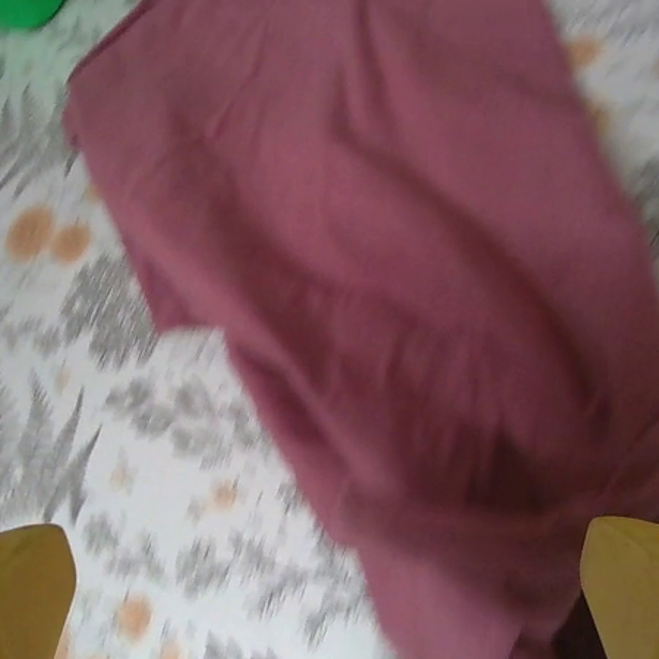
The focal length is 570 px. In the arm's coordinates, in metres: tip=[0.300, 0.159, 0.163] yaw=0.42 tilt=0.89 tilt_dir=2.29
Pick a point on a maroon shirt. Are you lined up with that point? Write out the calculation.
Maroon shirt: at (434, 273)
Going straight down, the gripper lands at: (442, 556)
Gap right in the image ~ 0.003 m
Gap up in the image ~ 0.120 m
Image right, in the arm's axes = (cos(yaw), sin(yaw)) = (cos(0.42), sin(0.42)) = (0.913, 0.408)
Image up, in the arm's axes = (-sin(yaw), cos(yaw)) = (-0.408, 0.913)
Move = gap right * image right + gap up * image up = 0.003 * (0.913, 0.408) + 0.120 * (-0.408, 0.913) = (-0.046, 0.111) m
New position = tip + move = (0.300, 0.159) + (-0.046, 0.111) = (0.254, 0.270) m
Length of the move = sqrt((-0.046)**2 + 0.111**2) = 0.120 m
Lined up (within 0.02 m)? 0.120 >= 0.02, so no
